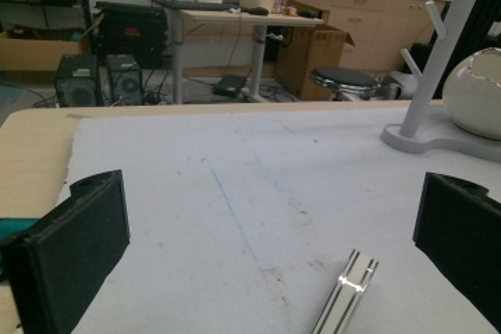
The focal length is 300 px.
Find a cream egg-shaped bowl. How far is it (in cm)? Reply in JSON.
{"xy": [489, 86], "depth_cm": 37.1}
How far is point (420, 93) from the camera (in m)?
0.36
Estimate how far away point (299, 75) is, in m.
2.38
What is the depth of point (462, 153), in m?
0.40
